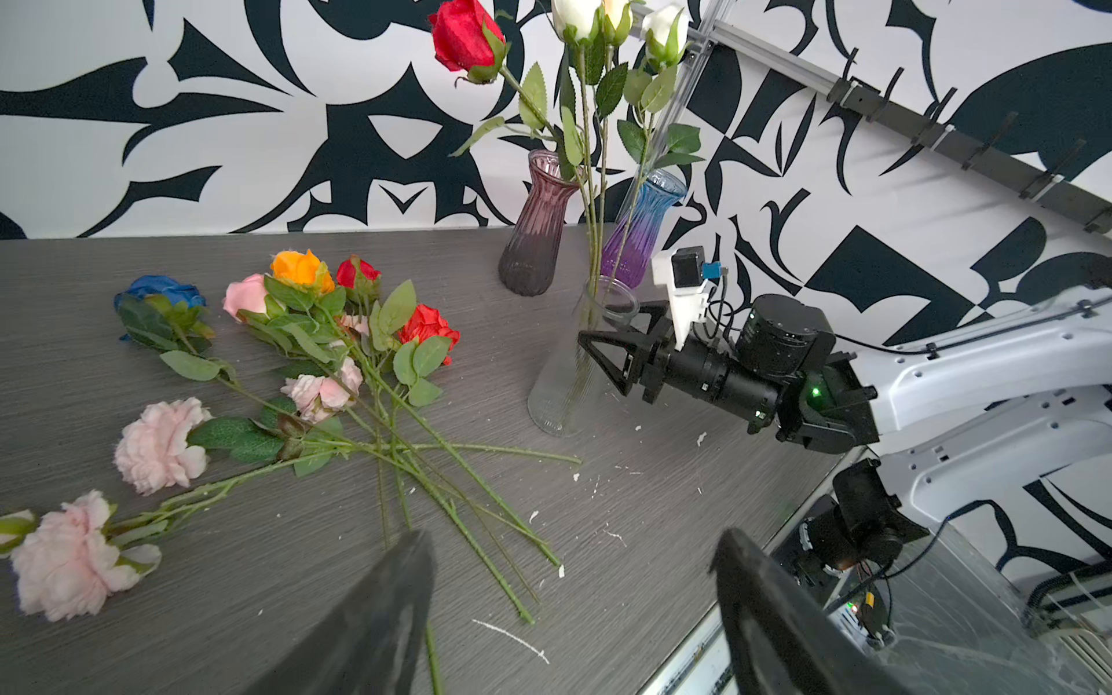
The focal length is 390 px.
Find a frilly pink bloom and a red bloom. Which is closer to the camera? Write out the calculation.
Frilly pink bloom: pixel (156, 459), depth: about 32.1 cm
Red bloom: pixel (426, 324), depth: about 49.8 cm
Comparison: 32.1 < 49.8
Closer to the camera: frilly pink bloom
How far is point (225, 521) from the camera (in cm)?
34.6
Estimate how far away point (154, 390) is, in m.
0.397
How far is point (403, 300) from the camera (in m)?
0.490
